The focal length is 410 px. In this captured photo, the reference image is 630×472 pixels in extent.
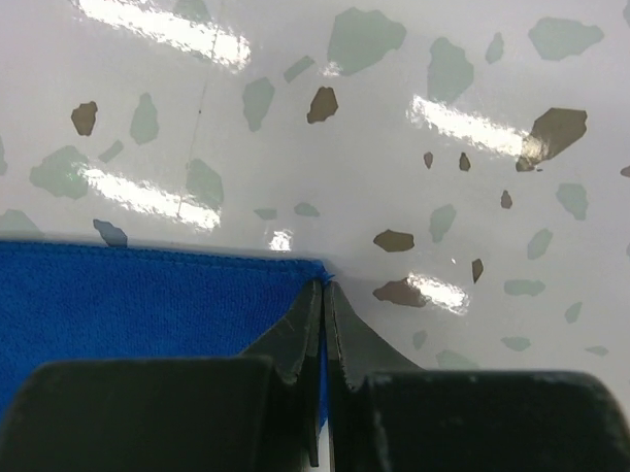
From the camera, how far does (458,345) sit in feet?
0.504

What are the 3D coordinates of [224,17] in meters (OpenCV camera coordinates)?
(-0.028, -0.068, 0.127)

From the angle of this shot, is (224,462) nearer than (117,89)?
Yes

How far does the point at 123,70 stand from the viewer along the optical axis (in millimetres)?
135

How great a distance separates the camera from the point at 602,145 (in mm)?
126

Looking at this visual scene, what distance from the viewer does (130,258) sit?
0.505 ft

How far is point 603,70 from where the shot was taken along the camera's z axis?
0.120 metres

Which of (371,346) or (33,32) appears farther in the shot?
(33,32)

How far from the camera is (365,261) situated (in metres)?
0.147

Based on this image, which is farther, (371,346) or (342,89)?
(342,89)

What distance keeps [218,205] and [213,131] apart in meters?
0.026

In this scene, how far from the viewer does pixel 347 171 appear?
0.451 feet

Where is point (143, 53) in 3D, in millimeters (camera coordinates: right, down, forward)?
(-55, -59, 133)

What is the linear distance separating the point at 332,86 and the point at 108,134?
0.079m

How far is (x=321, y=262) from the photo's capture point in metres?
0.149

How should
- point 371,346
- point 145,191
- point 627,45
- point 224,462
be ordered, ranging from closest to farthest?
1. point 224,462
2. point 371,346
3. point 627,45
4. point 145,191

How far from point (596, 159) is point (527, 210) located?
2.6 cm

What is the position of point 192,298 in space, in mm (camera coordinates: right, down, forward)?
(-47, 24, 156)

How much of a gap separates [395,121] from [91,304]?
0.134 m

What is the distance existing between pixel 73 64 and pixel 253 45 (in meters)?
0.061

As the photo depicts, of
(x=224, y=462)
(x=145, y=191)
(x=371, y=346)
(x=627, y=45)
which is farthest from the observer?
(x=145, y=191)

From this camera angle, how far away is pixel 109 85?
5.39 inches

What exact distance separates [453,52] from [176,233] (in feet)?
0.368
